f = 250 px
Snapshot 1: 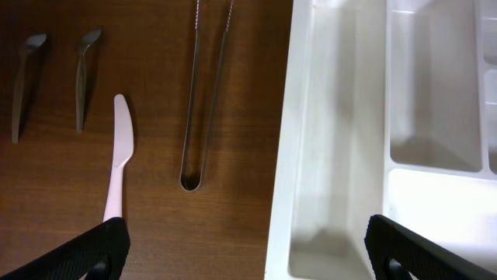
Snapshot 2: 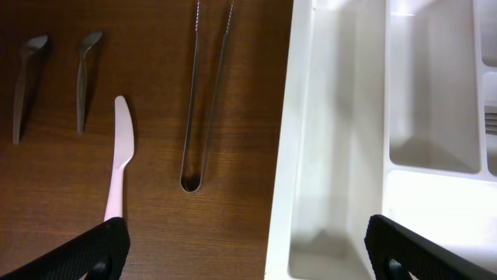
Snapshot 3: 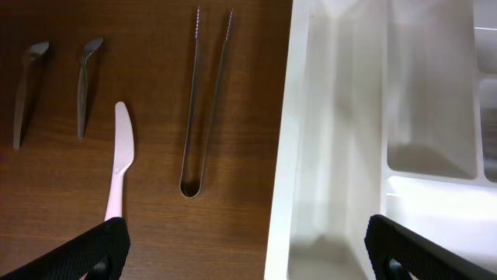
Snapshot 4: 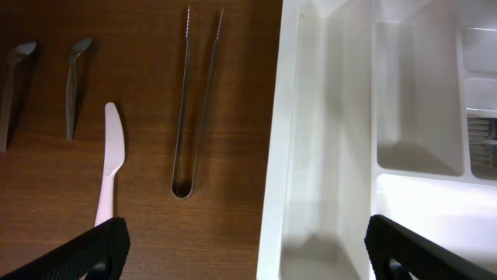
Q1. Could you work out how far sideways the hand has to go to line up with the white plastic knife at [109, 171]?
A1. left: 14.9 centimetres

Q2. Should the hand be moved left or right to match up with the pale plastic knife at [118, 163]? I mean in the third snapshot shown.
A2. left

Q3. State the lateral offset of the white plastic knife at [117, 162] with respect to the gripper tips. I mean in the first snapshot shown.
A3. left: 14.0 centimetres

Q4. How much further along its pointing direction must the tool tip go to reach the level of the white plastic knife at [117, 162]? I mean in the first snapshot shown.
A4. 16.0 centimetres

